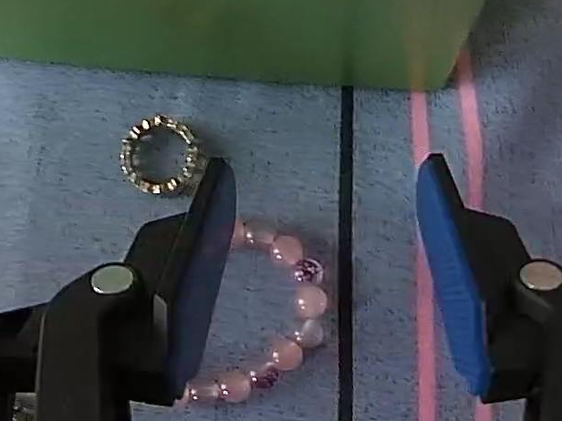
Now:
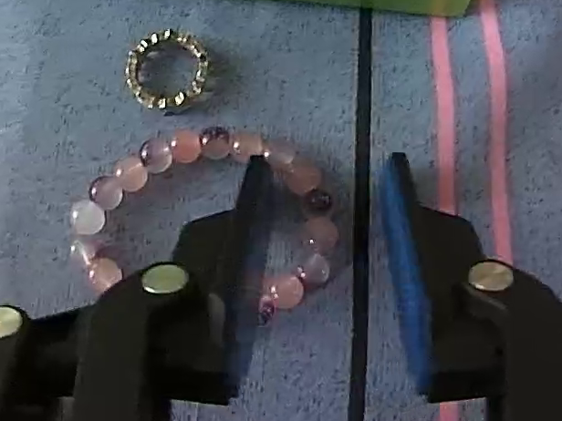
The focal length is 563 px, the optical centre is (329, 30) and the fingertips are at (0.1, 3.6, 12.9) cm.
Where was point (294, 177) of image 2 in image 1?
[282, 255]
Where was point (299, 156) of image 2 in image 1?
[285, 235]
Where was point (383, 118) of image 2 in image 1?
[364, 197]
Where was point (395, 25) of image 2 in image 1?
[376, 101]
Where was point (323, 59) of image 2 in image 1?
[307, 139]
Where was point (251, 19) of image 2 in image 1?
[236, 100]
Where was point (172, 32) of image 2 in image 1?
[162, 117]
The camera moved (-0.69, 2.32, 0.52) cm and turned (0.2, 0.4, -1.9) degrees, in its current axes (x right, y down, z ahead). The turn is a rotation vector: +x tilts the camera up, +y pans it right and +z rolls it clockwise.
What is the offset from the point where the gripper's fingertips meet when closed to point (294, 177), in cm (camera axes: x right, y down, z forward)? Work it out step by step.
In image 1: (282, 255)
Lens distortion: too large to triangulate
Estimated depth ≈ 13.1 cm
Right of the camera = (x - centre x) · depth / focal length = (294 - 329) · 13.1 / 563 = -0.8 cm
Down from the camera = (y - centre y) · depth / focal length = (177 - 30) · 13.1 / 563 = 3.4 cm
Offset = (right, down, depth) - fingertips = (-0.8, 3.4, 13.1) - (0.1, 3.6, 12.9) = (-0.9, -0.2, 0.2) cm
Between the fingers? yes
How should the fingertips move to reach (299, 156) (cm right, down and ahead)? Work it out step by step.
In image 1: (285, 235)
Lens distortion: too large to triangulate
Estimated depth ≈ 13.4 cm
Right of the camera = (x - centre x) · depth / focal length = (299 - 329) · 13.4 / 563 = -0.7 cm
Down from the camera = (y - centre y) · depth / focal length = (156 - 30) · 13.4 / 563 = 3.0 cm
Offset = (right, down, depth) - fingertips = (-0.7, 3.0, 13.4) - (0.1, 3.6, 12.9) = (-0.8, -0.6, 0.5) cm
Between the fingers? maybe
